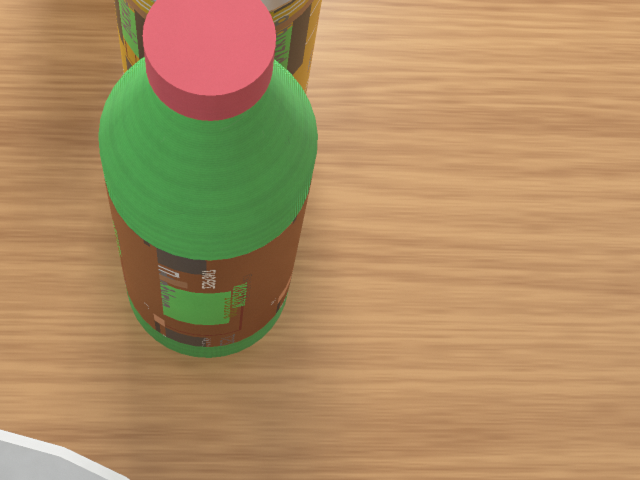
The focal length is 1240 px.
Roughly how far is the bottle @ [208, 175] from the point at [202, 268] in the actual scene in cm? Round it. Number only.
5
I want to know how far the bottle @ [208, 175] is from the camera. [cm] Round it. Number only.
30
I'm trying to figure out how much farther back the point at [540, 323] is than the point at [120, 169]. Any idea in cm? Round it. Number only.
13
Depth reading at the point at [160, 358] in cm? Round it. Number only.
43
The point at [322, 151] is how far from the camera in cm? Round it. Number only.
47
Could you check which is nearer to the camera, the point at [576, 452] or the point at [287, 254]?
point at [287, 254]
